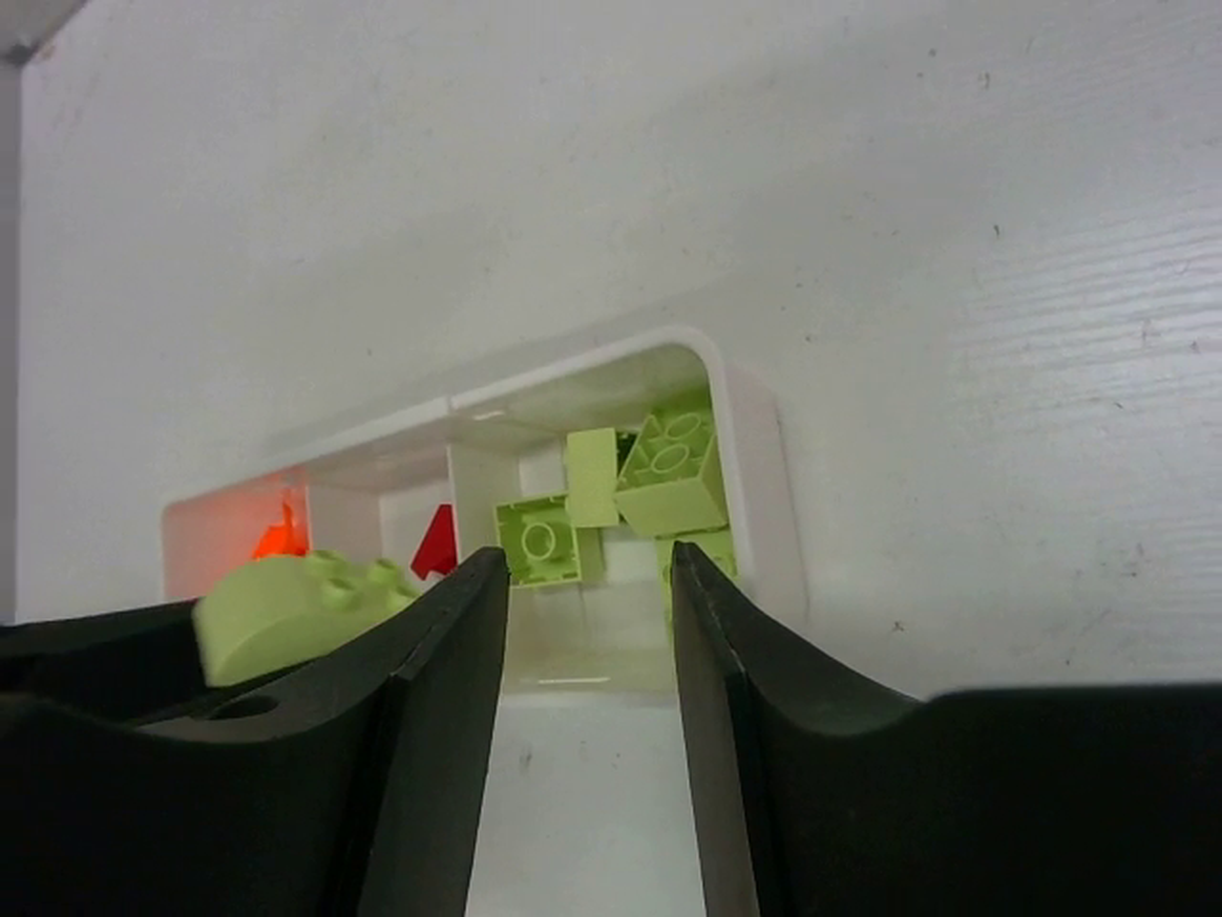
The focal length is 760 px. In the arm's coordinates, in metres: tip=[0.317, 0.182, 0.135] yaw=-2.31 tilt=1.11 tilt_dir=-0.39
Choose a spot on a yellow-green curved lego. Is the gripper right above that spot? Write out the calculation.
Yellow-green curved lego: pixel (277, 612)
Where the gripper would land: (785, 558)
Gap right in the picture ~ -0.078 m
Gap up in the picture ~ -0.012 m
Picture right, in the arm's axes = (cos(yaw), sin(yaw)) = (cos(-2.31), sin(-2.31)) = (-0.674, -0.739)
Picture up, in the arm's axes = (-sin(yaw), cos(yaw)) = (0.739, -0.674)
Move = gap right * picture right + gap up * picture up = -0.078 * (-0.674, -0.739) + (-0.012) * (0.739, -0.674) = (0.044, 0.066) m
Goal = tip + move = (0.317, 0.182) + (0.044, 0.066) = (0.361, 0.248) m
Distance to move = sqrt(0.044**2 + 0.066**2) = 0.079 m
Lined up (within 0.02 m)? 0.079 >= 0.02, so no
